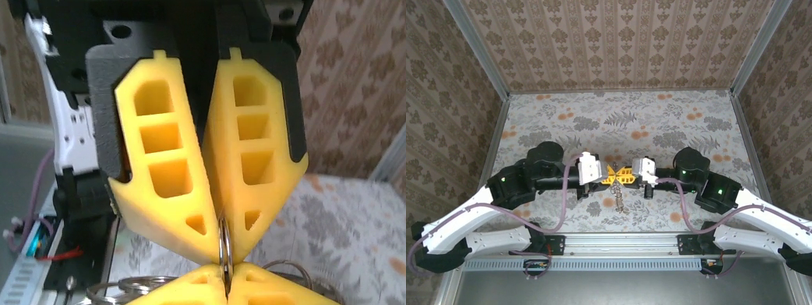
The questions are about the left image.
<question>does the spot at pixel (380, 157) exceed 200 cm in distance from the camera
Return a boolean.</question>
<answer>false</answer>
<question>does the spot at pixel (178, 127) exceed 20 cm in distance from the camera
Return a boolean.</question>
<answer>false</answer>
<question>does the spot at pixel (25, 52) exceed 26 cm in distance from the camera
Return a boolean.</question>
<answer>true</answer>
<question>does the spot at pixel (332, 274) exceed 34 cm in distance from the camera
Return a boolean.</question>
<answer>true</answer>
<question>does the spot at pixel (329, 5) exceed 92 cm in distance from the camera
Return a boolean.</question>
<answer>false</answer>
